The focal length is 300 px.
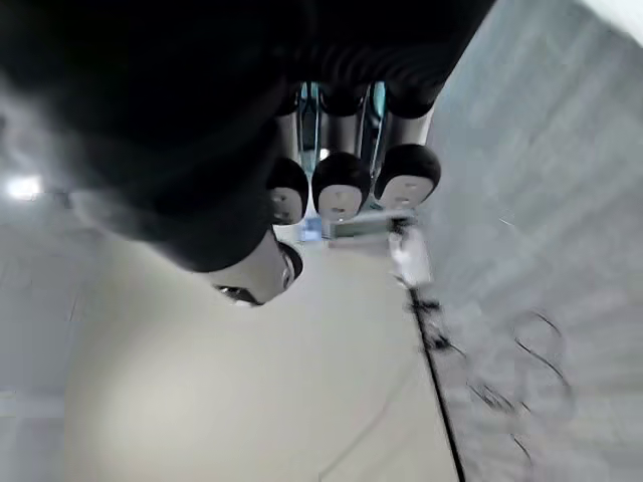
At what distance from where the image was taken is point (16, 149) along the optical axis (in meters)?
0.05

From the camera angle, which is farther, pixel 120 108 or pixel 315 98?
pixel 315 98

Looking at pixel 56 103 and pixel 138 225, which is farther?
pixel 138 225

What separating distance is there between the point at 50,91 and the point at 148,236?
0.120 feet

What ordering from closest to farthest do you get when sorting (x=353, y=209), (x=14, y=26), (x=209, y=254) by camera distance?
(x=14, y=26), (x=209, y=254), (x=353, y=209)

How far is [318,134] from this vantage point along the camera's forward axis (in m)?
0.12

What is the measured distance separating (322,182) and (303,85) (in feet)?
0.12

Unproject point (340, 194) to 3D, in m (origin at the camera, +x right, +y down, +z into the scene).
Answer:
(0.011, -0.025, 0.128)

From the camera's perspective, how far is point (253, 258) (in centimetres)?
11.8

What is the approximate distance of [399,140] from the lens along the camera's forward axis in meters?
0.11

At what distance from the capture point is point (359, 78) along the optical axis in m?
0.07

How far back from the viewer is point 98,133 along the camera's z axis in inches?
1.96

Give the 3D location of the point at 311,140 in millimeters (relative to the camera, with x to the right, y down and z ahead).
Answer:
(-1, -55, 148)

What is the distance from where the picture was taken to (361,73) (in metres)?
0.07

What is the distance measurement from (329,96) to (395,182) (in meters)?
0.04

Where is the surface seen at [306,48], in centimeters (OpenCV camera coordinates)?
(-0.1, -3.9, 5.8)

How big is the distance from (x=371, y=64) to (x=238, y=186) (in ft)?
0.13

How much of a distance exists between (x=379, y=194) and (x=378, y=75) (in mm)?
61

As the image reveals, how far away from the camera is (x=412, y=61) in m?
0.06

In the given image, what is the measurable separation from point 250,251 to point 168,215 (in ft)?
0.14

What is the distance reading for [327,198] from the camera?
0.13 metres

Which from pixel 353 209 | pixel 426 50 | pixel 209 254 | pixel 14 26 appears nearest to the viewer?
pixel 14 26

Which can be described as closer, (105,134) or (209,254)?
(105,134)
